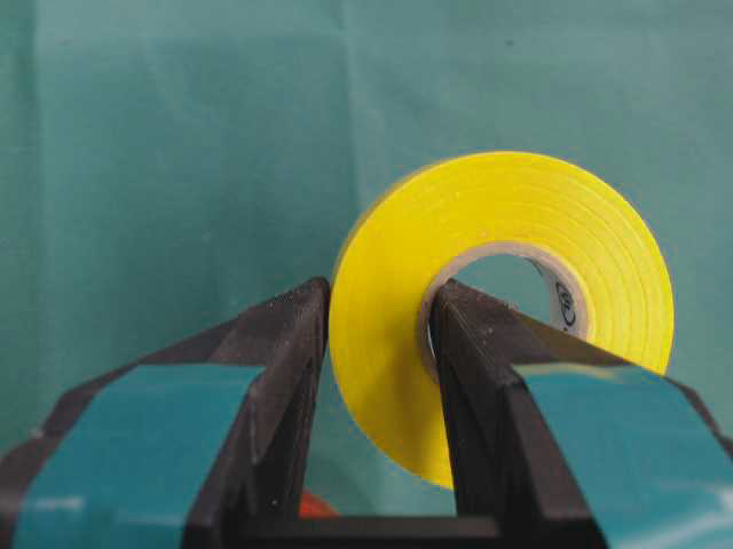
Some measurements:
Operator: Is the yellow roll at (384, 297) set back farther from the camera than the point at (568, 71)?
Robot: No
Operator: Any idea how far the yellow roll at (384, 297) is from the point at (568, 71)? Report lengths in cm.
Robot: 15.3 cm
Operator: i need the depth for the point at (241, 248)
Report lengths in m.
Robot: 0.240 m.
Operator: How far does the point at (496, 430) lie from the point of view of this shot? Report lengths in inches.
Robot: It's roughly 3.7 in from the lens.
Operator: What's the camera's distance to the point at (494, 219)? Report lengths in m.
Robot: Approximately 0.143 m.
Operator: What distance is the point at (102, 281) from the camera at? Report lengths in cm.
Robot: 23.5 cm, roughly.
